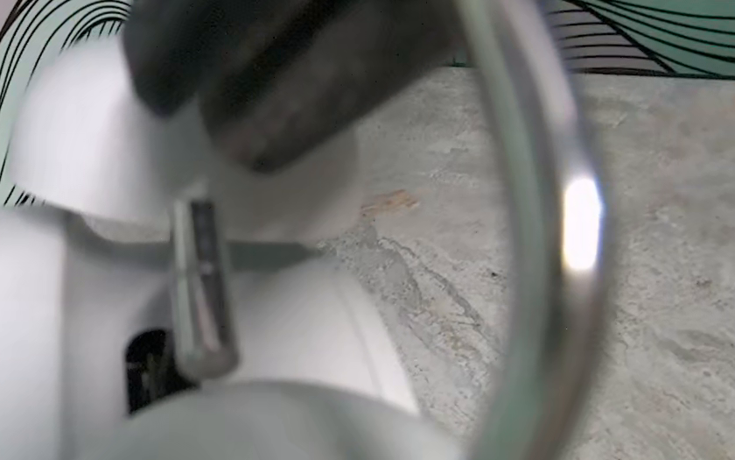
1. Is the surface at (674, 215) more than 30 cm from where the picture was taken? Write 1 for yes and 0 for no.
1
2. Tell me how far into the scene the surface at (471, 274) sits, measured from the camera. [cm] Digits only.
37.3
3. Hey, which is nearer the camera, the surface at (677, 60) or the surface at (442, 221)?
surface at (442, 221)
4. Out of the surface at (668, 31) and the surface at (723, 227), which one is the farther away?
surface at (668, 31)
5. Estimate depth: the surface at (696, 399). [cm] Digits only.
30.2
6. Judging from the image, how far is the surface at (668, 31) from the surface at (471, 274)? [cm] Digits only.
25.3
